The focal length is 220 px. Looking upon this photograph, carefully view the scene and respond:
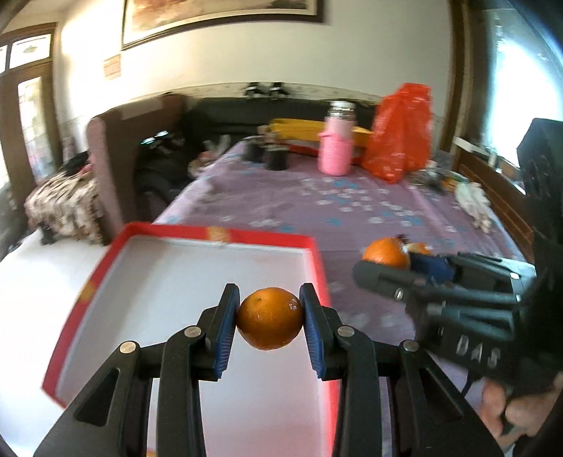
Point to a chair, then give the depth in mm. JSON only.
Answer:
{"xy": [110, 168], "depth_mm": 963}

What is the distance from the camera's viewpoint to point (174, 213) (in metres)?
0.342

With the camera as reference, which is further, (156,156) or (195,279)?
(156,156)

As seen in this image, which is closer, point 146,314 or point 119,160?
point 146,314

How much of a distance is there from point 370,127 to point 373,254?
176.0 cm

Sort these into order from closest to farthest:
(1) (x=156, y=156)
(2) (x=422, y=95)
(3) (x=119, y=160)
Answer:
1. (2) (x=422, y=95)
2. (3) (x=119, y=160)
3. (1) (x=156, y=156)

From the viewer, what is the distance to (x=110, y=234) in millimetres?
1245

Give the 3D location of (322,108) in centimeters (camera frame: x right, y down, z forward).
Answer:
(31.7, -89.9, 148.3)

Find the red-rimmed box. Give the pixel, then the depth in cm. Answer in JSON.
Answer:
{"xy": [317, 262], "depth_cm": 24.9}

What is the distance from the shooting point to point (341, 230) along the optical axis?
359mm

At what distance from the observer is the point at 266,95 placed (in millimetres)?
1522

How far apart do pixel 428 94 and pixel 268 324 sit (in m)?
0.644

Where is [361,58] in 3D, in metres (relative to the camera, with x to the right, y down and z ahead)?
(0.677, -1.388, 1.330)

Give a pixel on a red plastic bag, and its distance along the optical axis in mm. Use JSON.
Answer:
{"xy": [400, 136], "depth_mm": 480}

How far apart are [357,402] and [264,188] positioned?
1.412 feet

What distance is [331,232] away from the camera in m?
0.349

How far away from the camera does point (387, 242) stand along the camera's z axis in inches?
5.70

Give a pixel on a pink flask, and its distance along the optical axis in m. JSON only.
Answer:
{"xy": [336, 147], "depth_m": 0.494}

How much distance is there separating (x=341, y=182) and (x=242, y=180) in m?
0.231

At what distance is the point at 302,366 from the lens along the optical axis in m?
0.172

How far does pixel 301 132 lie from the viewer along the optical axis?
56.6 centimetres
